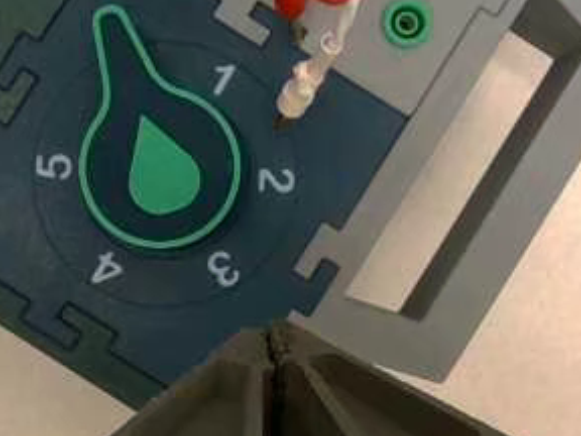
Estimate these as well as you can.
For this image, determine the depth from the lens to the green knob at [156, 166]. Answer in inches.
8.5 inches
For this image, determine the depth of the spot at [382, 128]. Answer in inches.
9.4 inches
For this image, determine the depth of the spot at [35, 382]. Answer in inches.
12.5 inches
